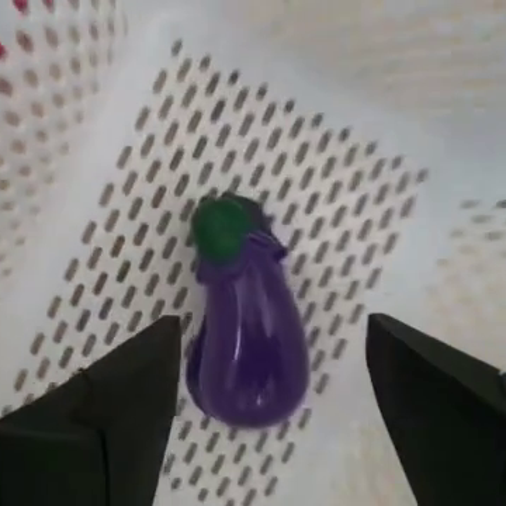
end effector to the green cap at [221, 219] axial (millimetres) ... 33
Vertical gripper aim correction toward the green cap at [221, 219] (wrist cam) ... up
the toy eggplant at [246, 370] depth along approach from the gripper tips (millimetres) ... 10
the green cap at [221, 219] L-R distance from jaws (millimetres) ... 13 left
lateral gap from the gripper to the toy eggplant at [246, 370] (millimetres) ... 6 left
